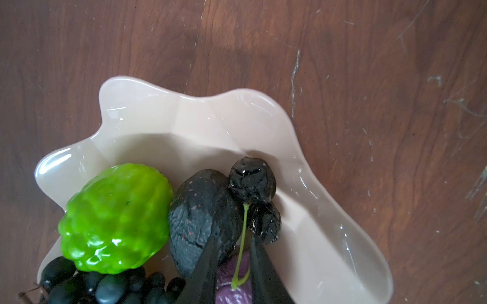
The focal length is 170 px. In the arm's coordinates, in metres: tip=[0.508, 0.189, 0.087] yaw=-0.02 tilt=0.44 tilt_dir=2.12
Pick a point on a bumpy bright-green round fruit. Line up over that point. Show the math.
Bumpy bright-green round fruit: pixel (116, 218)
Going straight down, the gripper lands at: (241, 224)
Gap right in the picture: about -0.075 m
Gap up in the picture: about 0.007 m
Picture right, in the arm's axes = (cos(yaw), sin(yaw)) = (cos(-0.02), sin(-0.02)) = (1.000, -0.020)
Picture up, in the arm's axes = (-sin(yaw), cos(yaw)) = (0.020, 1.000)
Move = gap right * picture right + gap up * picture up = -0.075 * (1.000, -0.020) + 0.007 * (0.020, 1.000) = (-0.075, 0.009) m
Goal = tip + move = (0.508, 0.189) + (-0.075, 0.009) = (0.433, 0.198) m
Distance to move = sqrt((-0.075)^2 + 0.009^2) = 0.076 m
Lined up to begin with (within 0.02 m)? 0.076 >= 0.02, so no
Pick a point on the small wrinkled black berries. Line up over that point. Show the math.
Small wrinkled black berries: pixel (251, 181)
Going straight down, the gripper lands at: (241, 224)
Gap right in the picture: about 0.006 m
Gap up in the picture: about 0.028 m
Picture right, in the arm's axes = (cos(yaw), sin(yaw)) = (cos(-0.02), sin(-0.02)) = (1.000, -0.020)
Picture up, in the arm's axes = (-sin(yaw), cos(yaw)) = (0.020, 1.000)
Move = gap right * picture right + gap up * picture up = 0.006 * (1.000, -0.020) + 0.028 * (0.020, 1.000) = (0.007, 0.028) m
Goal = tip + move = (0.508, 0.189) + (0.007, 0.028) = (0.515, 0.217) m
Distance to move = sqrt(0.007^2 + 0.028^2) = 0.029 m
Lined up to begin with (within 0.02 m)? 0.029 >= 0.02, so no
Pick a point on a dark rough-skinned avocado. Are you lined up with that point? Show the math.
Dark rough-skinned avocado: pixel (202, 210)
Going straight down, the gripper lands at: (241, 224)
Gap right in the picture: about -0.024 m
Gap up in the picture: about 0.011 m
Picture right, in the arm's axes = (cos(yaw), sin(yaw)) = (cos(-0.02), sin(-0.02)) = (1.000, -0.020)
Picture up, in the arm's axes = (-sin(yaw), cos(yaw)) = (0.020, 1.000)
Move = gap right * picture right + gap up * picture up = -0.024 * (1.000, -0.020) + 0.011 * (0.020, 1.000) = (-0.024, 0.011) m
Goal = tip + move = (0.508, 0.189) + (-0.024, 0.011) = (0.484, 0.200) m
Distance to move = sqrt((-0.024)^2 + 0.011^2) = 0.026 m
Lined up (within 0.02 m)? 0.026 >= 0.02, so no
